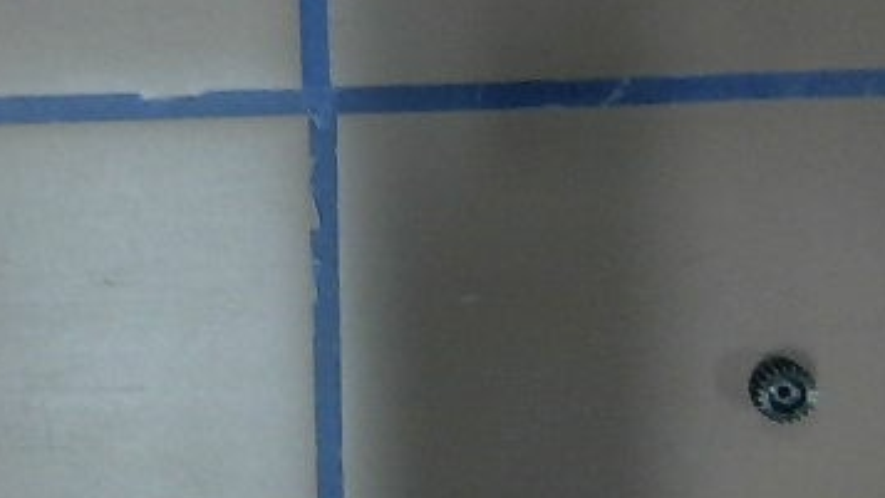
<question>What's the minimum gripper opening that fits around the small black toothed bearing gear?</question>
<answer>about 0.024 metres</answer>
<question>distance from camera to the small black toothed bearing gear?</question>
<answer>about 0.414 metres</answer>
